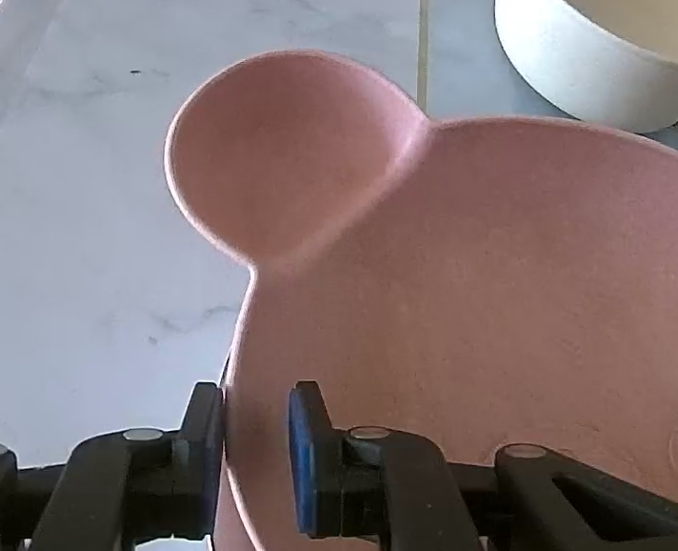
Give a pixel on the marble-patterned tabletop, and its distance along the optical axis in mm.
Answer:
(93,129), 257 mm

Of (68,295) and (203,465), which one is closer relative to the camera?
(203,465)

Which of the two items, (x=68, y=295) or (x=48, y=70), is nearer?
(x=68, y=295)

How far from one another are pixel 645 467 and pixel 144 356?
0.159 m

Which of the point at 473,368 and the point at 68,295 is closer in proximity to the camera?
the point at 473,368

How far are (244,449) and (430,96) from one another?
19.0 centimetres

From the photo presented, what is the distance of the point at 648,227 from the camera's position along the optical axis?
0.207 meters

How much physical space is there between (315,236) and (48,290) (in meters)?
0.102

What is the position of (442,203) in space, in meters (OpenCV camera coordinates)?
(0.028, -0.019, 0.194)

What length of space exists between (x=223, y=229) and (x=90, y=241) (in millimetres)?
84

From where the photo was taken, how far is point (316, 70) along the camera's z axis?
7.46 inches

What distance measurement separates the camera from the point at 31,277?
22.5cm

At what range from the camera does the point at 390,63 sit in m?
0.296

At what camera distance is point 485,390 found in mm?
191

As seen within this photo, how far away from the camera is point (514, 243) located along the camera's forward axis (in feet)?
0.656

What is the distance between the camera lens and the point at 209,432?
4.50 inches

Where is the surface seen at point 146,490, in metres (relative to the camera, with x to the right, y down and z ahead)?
(-0.026, 0.029, 0.091)

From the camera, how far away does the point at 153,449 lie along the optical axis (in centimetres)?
9.9
